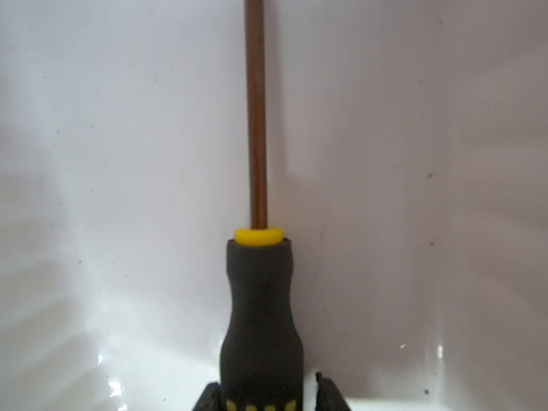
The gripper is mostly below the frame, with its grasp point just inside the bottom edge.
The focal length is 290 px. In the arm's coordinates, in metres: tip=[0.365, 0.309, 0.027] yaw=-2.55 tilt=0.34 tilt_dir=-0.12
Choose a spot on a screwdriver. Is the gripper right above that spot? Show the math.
Screwdriver: at (262, 347)
Spot straight below the gripper: (263, 408)
Error right in the image ≈ 0.003 m
Error up in the image ≈ 0.027 m
Image right, in the arm's axes = (cos(yaw), sin(yaw)) = (cos(-2.55), sin(-2.55)) = (-0.830, -0.558)
Image up, in the arm's axes = (-sin(yaw), cos(yaw)) = (0.558, -0.830)
Move = error right · image right + error up · image up = 0.003 · (-0.830, -0.558) + 0.027 · (0.558, -0.830) = (0.013, -0.024) m
Goal = tip + move = (0.365, 0.309) + (0.013, -0.024) = (0.378, 0.285) m
Length of the move = √(0.013² + (-0.024)²) = 0.027 m
Lined up (within 0.02 m)? 0.027 ≥ 0.02, so no
